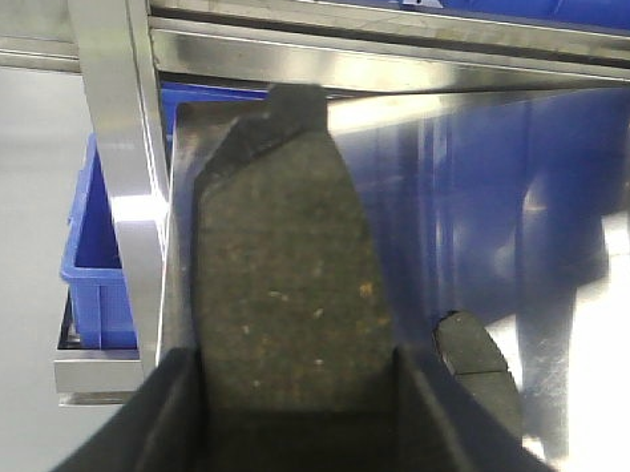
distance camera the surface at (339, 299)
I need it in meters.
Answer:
0.111 meters
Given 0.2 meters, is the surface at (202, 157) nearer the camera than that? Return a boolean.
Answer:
false
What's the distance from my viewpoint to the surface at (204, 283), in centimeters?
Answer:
11.1 centimeters
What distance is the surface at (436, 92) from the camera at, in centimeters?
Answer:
65.7 centimeters
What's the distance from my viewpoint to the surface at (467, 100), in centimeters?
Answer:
64.5 centimeters
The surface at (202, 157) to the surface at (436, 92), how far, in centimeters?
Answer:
25.5 centimeters
